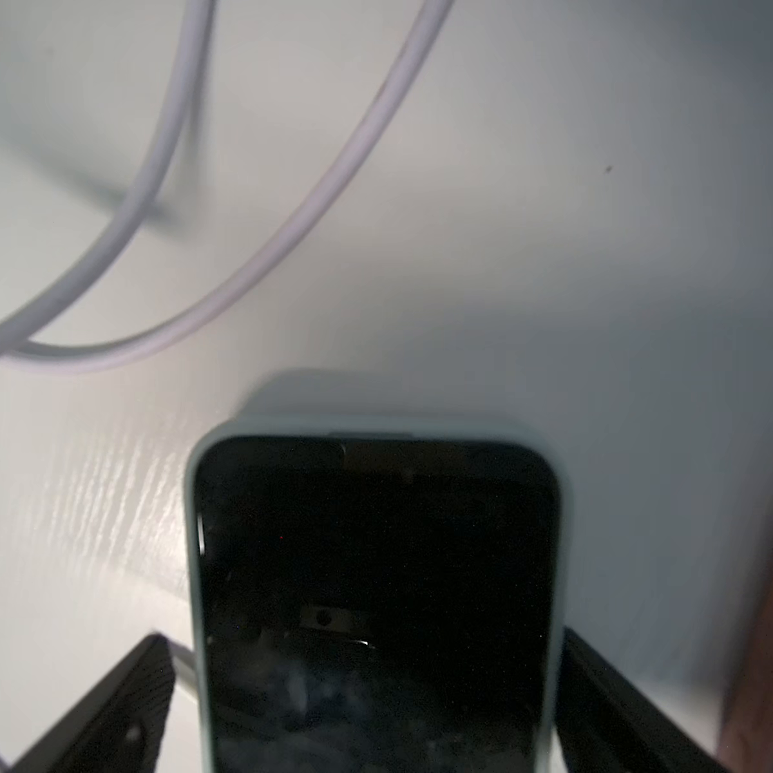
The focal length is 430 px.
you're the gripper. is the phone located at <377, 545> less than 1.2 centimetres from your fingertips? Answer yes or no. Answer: no
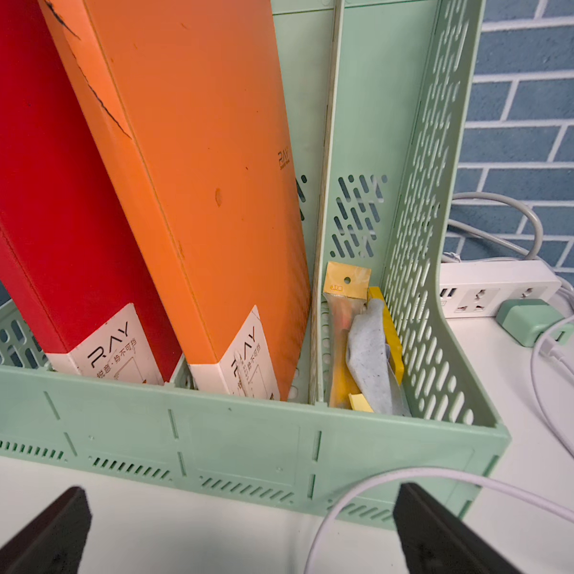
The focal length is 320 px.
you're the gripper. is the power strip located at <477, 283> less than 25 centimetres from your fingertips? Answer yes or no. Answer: no
